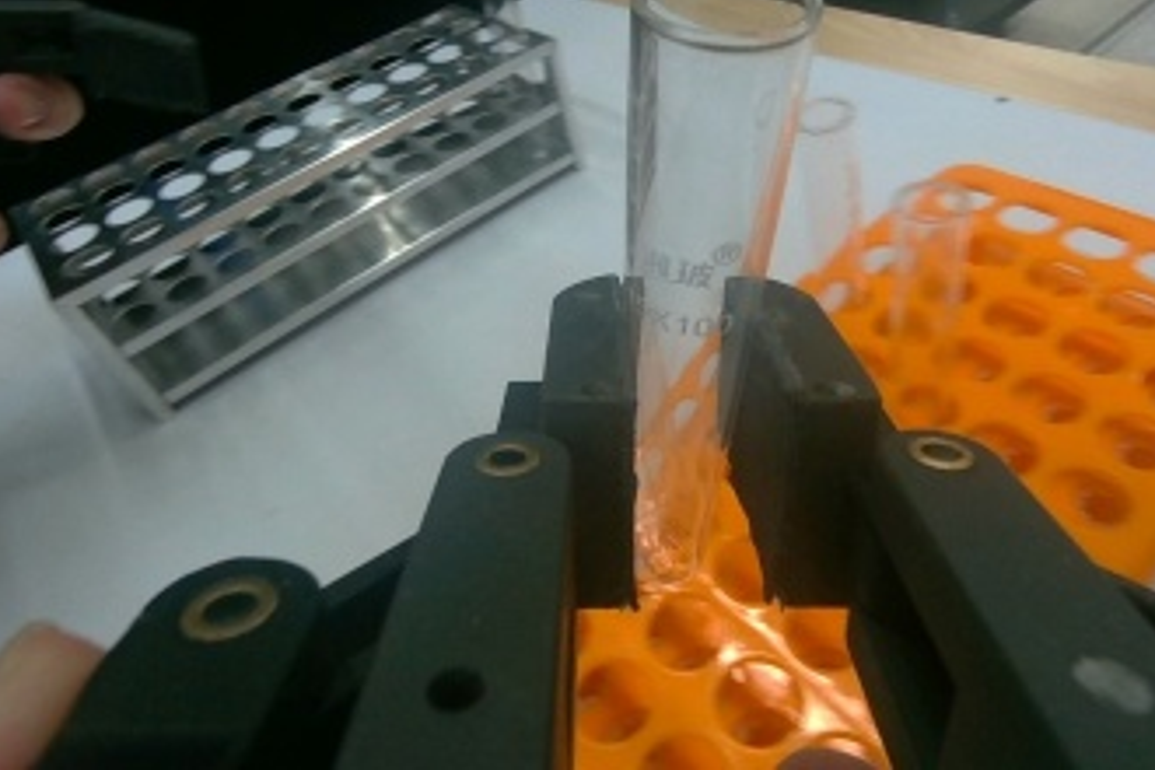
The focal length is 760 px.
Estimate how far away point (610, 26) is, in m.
0.554
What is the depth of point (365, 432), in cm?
30.6
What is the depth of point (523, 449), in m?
0.074
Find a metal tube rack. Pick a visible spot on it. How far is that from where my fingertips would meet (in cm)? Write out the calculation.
Where the fingertips would meet: pixel (681, 394), depth ≈ 11.2 cm
Metal tube rack: pixel (218, 288), depth ≈ 32.2 cm
Forward = object depth - fingertip depth = 32.2 - 11.2 = 21.0 cm
Right of the fingertips ≈ -18.0 cm
Down from the fingertips ≈ -3.2 cm
Distance = √(forward² + right² + down²) = √(21.0² + (-18.0)² + (-3.2)²) = 27.8 cm
